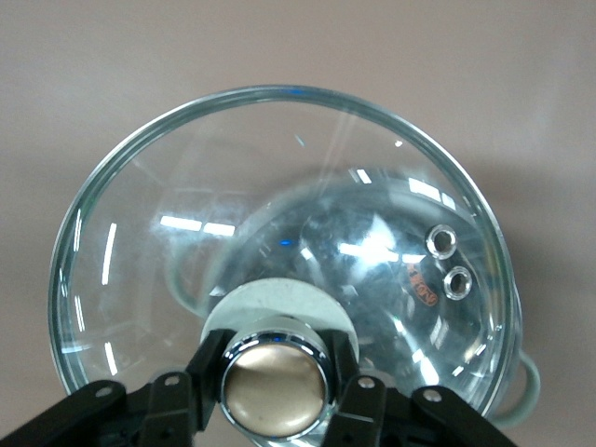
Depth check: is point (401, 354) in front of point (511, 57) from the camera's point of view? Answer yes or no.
Yes

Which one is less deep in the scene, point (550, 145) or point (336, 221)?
point (336, 221)

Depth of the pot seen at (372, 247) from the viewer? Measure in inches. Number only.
8.1

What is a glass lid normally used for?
It covers a pot during cooking while letting you see the food inside.

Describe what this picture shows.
A dark gripper is at the knob of a clear glass lid, with a glass pot visible beneath it on a plain, light brownish surface.

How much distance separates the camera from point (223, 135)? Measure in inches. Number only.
13.5

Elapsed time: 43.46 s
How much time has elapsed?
The elapsed time is 43.46 s.

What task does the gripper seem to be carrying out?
Handling a glass lid

